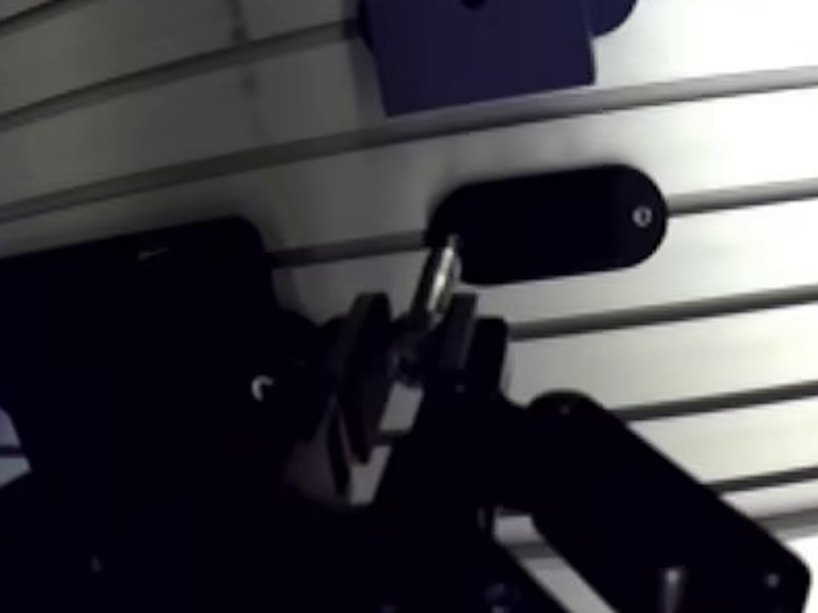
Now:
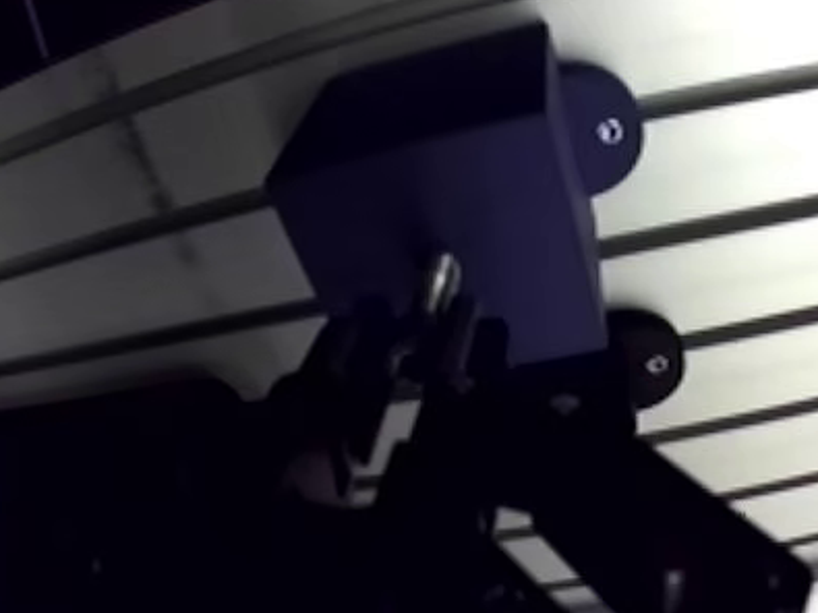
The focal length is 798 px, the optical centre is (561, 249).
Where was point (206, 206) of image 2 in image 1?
[274, 45]
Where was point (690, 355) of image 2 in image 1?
[672, 221]
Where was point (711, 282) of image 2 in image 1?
[694, 147]
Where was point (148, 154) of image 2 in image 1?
out of view
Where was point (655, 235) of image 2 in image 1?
[645, 93]
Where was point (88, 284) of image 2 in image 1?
[151, 112]
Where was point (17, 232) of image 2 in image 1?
[103, 59]
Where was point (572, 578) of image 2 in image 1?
hidden
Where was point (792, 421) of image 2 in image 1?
[770, 316]
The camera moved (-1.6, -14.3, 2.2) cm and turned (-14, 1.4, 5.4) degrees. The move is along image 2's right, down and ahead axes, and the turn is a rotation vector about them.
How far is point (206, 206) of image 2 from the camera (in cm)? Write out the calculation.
Match in image 1: (274, 45)
Lens distortion: too large to triangulate
Depth ≈ 28.2 cm
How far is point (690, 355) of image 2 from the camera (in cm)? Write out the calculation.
Match in image 1: (672, 221)
Lens distortion: small
Corrected for the turn = (672, 221) rotated by (14, -1.4, -5.4) degrees = (644, 11)
Parallax in y = 11 - 355 = -344 px
Pixels from centre = 11 - 249 = -238 px
Depth = (focal length · move down - pixels from centre · move ahead) / parallax = (798 · (-14.3) - (-238) · 2.2) / (-344) = (-11411.4 - (-523.6)) / (-344) = -10887.8 / (-344) = 31.7 cm
